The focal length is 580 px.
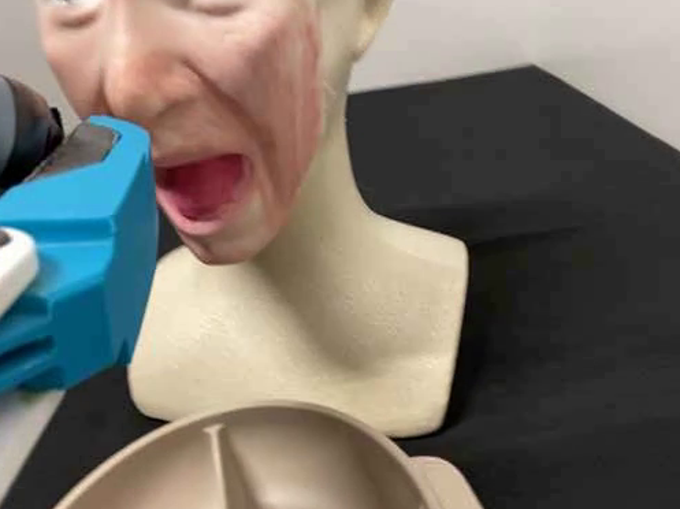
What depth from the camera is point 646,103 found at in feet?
2.043

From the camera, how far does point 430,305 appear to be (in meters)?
0.335

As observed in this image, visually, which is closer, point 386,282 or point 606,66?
point 386,282

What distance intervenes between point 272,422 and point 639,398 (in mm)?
202

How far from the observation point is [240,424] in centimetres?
29.9

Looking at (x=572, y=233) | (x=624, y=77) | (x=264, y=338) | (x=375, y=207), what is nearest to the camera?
(x=264, y=338)

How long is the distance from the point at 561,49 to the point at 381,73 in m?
0.265

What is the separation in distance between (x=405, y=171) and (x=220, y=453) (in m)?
0.418

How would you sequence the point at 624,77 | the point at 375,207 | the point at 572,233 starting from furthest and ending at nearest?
1. the point at 624,77
2. the point at 375,207
3. the point at 572,233

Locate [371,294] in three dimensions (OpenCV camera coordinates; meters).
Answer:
(0.018, 0.023, 0.327)

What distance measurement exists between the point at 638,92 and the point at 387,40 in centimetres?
39.1

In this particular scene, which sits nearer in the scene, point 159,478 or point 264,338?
point 159,478

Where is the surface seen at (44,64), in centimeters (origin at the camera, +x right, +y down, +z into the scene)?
(-44.0, -28.3, 88.0)

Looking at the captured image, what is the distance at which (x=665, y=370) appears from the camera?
346 mm

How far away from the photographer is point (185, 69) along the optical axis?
0.660ft

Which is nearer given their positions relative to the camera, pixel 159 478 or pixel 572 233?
pixel 159 478

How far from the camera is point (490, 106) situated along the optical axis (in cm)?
76.7

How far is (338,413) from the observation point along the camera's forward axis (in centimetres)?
28.3

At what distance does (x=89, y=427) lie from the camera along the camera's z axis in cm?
37.4

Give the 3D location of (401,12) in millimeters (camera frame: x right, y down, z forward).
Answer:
(92, -363, 875)

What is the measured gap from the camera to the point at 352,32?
265mm

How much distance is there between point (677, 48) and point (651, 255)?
9.63 inches

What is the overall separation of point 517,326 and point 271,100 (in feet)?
0.833
